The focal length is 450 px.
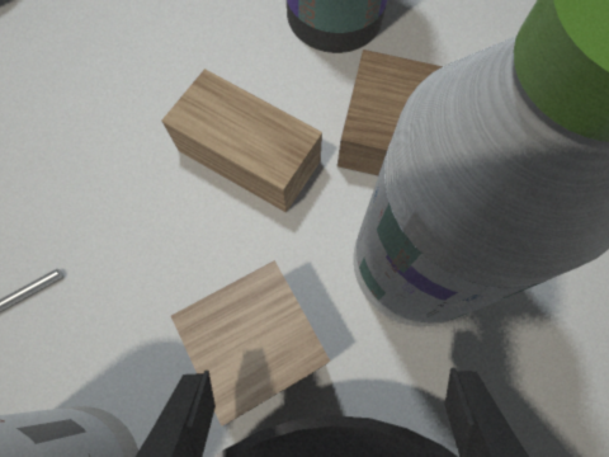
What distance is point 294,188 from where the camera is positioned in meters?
0.201

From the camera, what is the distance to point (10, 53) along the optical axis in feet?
0.783

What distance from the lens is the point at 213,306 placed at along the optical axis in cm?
15.6

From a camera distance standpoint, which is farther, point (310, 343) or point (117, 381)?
point (117, 381)

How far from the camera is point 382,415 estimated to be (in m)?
0.181

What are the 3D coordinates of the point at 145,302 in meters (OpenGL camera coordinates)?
(-0.069, -0.032, -0.197)

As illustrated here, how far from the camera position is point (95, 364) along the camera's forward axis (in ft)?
0.619

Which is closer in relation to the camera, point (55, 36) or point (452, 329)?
point (452, 329)

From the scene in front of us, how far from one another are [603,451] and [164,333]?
0.187m

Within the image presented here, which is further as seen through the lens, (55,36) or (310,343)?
(55,36)

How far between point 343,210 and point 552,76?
0.146 metres

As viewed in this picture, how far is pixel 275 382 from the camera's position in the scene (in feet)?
0.484

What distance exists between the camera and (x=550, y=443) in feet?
0.580

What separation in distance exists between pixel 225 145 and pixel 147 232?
55 millimetres

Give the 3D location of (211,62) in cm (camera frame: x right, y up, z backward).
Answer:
(-4.9, 8.7, -23.7)

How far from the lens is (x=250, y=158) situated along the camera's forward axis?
18.9 cm

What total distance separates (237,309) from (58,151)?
0.132 meters
